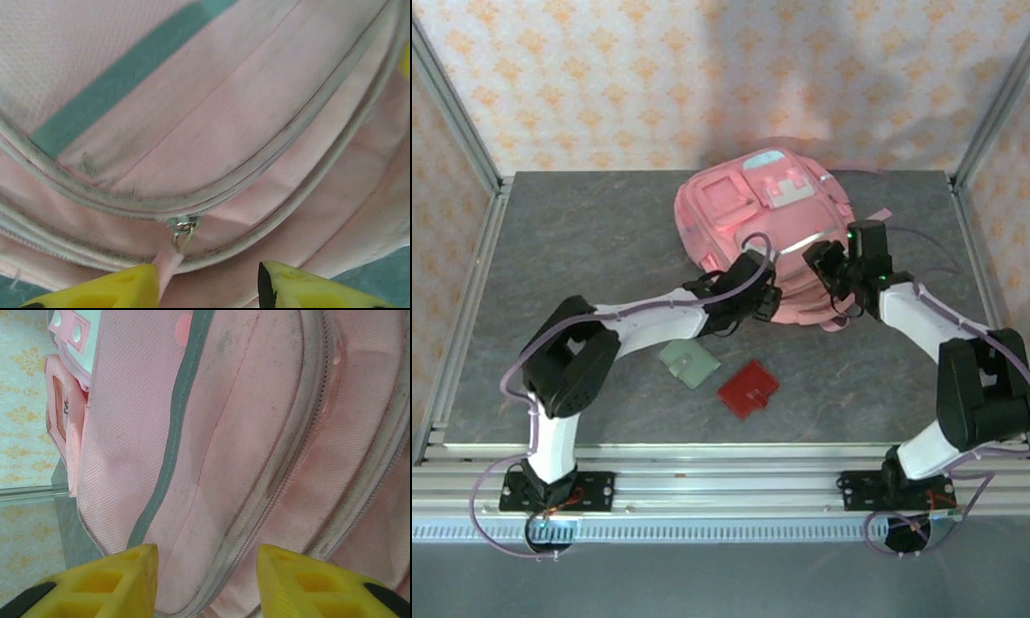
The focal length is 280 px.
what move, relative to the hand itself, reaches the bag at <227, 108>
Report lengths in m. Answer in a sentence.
That's 0.008 meters right, 0.047 meters up and 0.039 meters forward.
